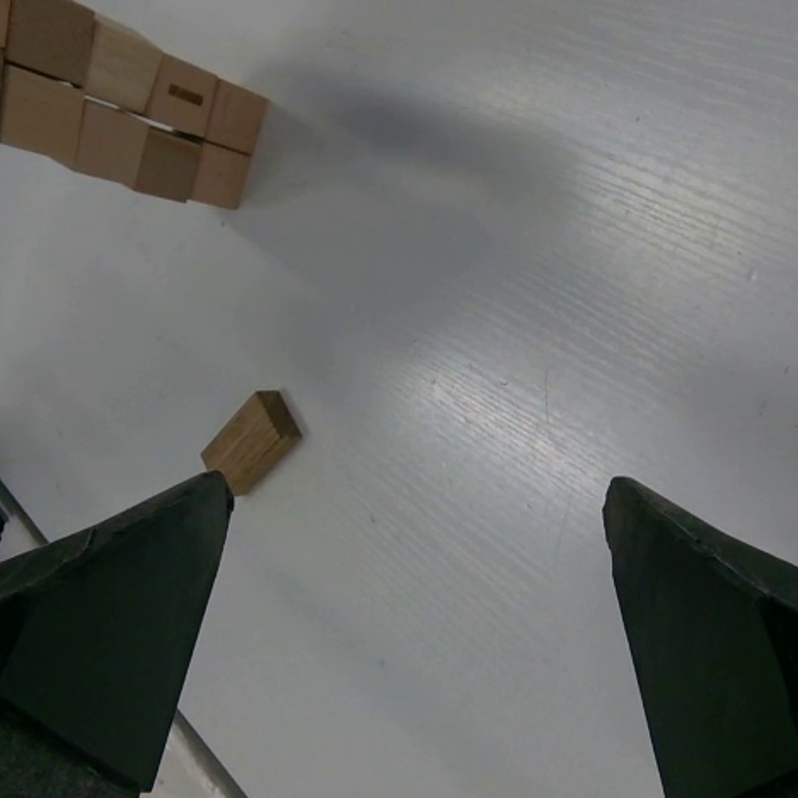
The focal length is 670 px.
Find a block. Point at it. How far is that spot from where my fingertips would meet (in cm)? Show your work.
Where the fingertips would meet: at (414, 489), depth ≈ 14.9 cm
Block: at (263, 433), depth ≈ 33.4 cm
Forward = object depth - fingertip depth = 33.4 - 14.9 = 18.5 cm
Right of the fingertips ≈ -8.2 cm
Down from the fingertips ≈ -0.4 cm
Total distance = sqrt(forward^2 + right^2 + down^2) = sqrt(18.5^2 + (-8.2)^2 + (-0.4)^2) = 20.2 cm
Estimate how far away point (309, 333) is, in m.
0.333
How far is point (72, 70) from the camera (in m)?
0.270
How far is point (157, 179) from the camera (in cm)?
31.8
